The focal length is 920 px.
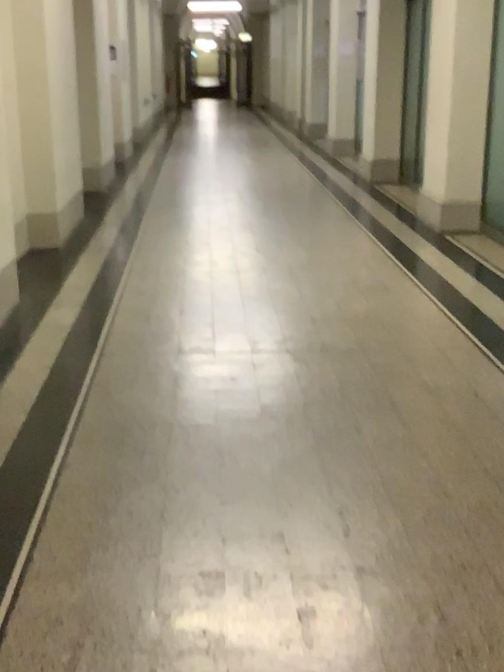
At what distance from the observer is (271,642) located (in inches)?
98.3

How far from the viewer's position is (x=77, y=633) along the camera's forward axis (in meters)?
2.52

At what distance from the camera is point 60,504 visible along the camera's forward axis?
128 inches

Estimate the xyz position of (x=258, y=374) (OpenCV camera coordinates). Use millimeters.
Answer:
(31, 187, 4544)

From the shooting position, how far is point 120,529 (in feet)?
10.1

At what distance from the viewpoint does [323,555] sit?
9.62 ft

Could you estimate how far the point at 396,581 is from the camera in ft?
9.14

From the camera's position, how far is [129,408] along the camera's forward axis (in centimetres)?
412

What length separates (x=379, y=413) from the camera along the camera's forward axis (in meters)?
4.08

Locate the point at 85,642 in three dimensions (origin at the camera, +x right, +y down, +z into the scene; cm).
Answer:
(-45, 82, 248)

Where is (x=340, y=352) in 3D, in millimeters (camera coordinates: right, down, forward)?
(460, 86, 4843)

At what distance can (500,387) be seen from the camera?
14.3 ft
